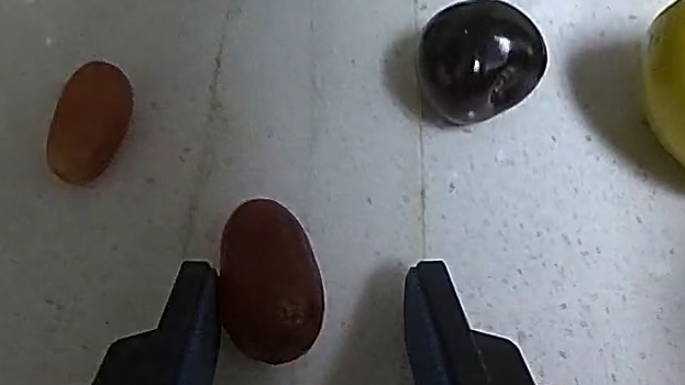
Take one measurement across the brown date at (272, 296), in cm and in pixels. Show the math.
Physical size ≈ 3.1 cm
Opposite edges: (272, 199), (272, 364)
Apparent size = 364 - 199 = 165 px
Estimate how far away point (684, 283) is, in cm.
12.6
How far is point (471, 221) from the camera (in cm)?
13.8
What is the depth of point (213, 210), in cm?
14.2
